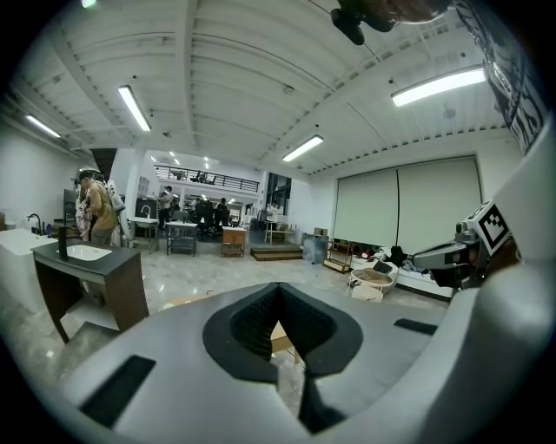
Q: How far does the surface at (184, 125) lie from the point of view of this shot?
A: 81.6 inches.
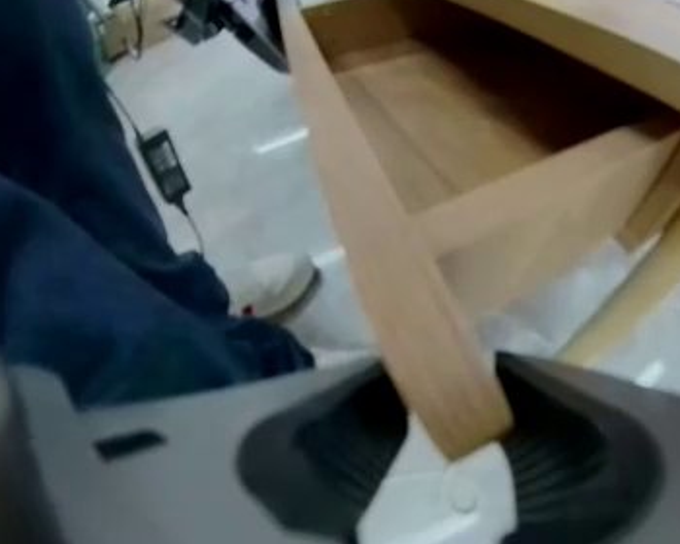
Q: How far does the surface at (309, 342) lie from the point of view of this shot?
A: 21.3 inches.
